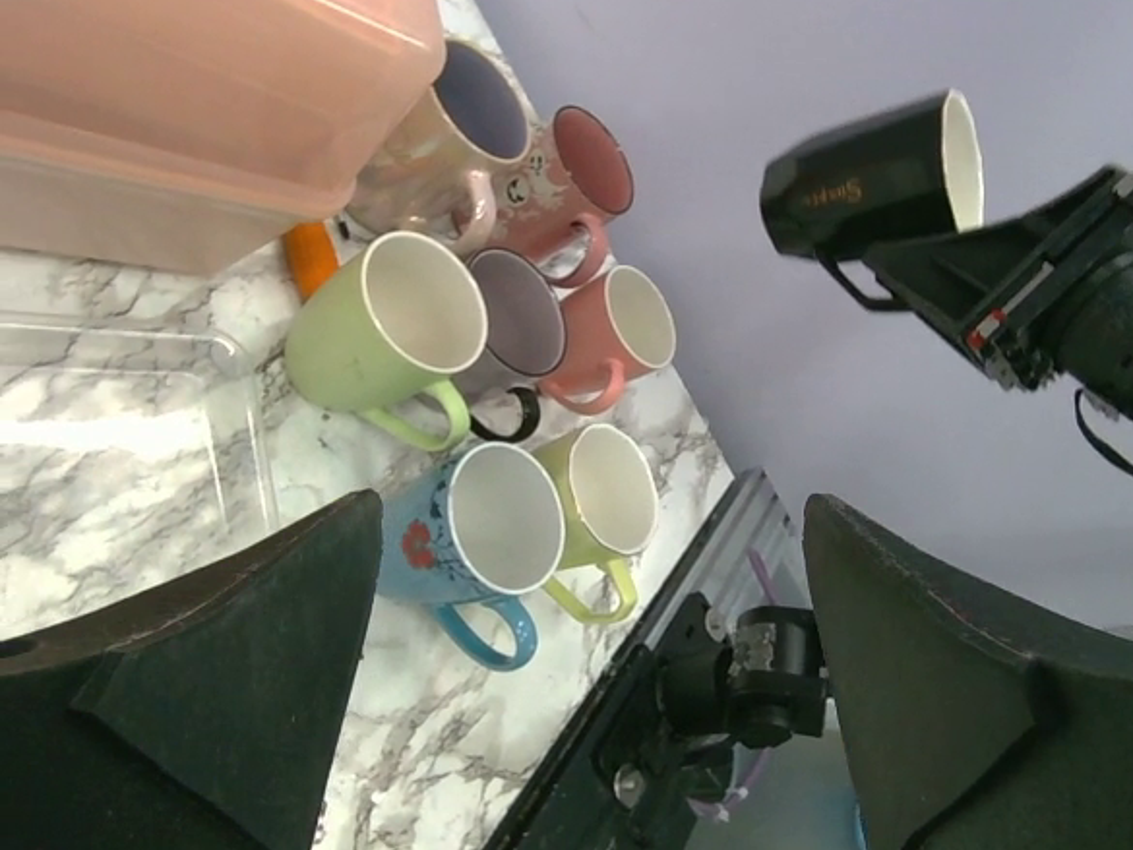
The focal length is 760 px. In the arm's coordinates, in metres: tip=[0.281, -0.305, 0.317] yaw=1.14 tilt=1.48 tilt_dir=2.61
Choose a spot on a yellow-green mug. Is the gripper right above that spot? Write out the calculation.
Yellow-green mug: at (595, 463)
Going straight down, the gripper lands at: (73, 710)
Error right in the picture ≈ 0.209 m
Error up in the picture ≈ 0.168 m
Picture right, in the arm's axes = (cos(yaw), sin(yaw)) = (cos(1.14), sin(1.14)) = (0.418, 0.909)
Picture up, in the arm's axes = (-sin(yaw), cos(yaw)) = (-0.909, 0.418)
Move = error right · picture right + error up · picture up = 0.209 · (0.418, 0.909) + 0.168 · (-0.909, 0.418) = (-0.065, 0.260) m
Target = tip + move = (0.281, -0.305) + (-0.065, 0.260) = (0.216, -0.045) m
Distance to move = √((-0.065)² + 0.260²) = 0.268 m
Lined up (within 0.02 m)? 0.268 ≥ 0.02, so no
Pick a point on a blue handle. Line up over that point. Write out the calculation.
Blue handle: at (510, 608)
Going straight down, the gripper lands at: (73, 710)
Error right in the picture ≈ 0.160 m
Error up in the picture ≈ 0.065 m
Picture right, in the arm's axes = (cos(yaw), sin(yaw)) = (cos(1.14), sin(1.14)) = (0.418, 0.909)
Picture up, in the arm's axes = (-sin(yaw), cos(yaw)) = (-0.909, 0.418)
Move = error right · picture right + error up · picture up = 0.160 · (0.418, 0.909) + 0.065 · (-0.909, 0.418) = (0.008, 0.173) m
Target = tip + move = (0.281, -0.305) + (0.008, 0.173) = (0.289, -0.132) m
Distance to move = √(0.008² + 0.173²) = 0.173 m
Lined up before the move (within 0.02 m)? 0.173 ≥ 0.02, so no
